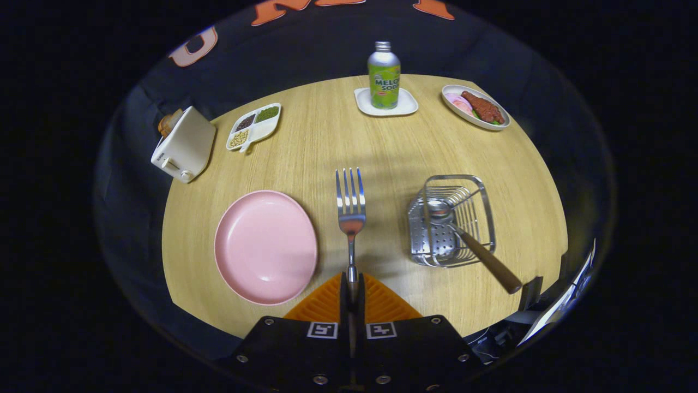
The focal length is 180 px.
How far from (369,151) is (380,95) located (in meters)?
0.150

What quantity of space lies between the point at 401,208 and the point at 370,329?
221mm

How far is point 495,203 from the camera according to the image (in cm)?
24.1

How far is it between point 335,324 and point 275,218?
0.247 m

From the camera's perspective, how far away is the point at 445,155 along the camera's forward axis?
0.946ft

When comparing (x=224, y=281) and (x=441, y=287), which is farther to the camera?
(x=224, y=281)

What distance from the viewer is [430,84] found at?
385 mm

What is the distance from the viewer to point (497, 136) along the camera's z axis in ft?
0.945

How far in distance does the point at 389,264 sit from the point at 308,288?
128 millimetres

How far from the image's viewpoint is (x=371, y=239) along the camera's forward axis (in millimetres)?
254

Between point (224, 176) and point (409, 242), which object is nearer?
point (409, 242)

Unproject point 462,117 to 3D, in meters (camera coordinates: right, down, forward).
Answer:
(0.259, -0.235, 0.319)

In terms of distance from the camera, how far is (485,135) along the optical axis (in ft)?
0.961

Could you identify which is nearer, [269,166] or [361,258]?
[361,258]

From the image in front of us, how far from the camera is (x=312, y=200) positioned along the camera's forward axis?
0.956 feet

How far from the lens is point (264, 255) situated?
260 mm

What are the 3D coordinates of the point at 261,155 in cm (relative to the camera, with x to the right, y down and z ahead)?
(-20.3, -12.2, 34.5)

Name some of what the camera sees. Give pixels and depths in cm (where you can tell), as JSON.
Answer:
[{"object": "silver fork", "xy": [350, 207]}, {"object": "green soda bottle", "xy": [384, 76], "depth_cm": 24.8}, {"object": "white toaster", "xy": [184, 144]}, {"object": "divided snack tray", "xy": [254, 126], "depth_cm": 36.9}, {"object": "pink plate", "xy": [265, 245], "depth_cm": 26.5}, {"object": "spoon", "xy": [469, 240]}]
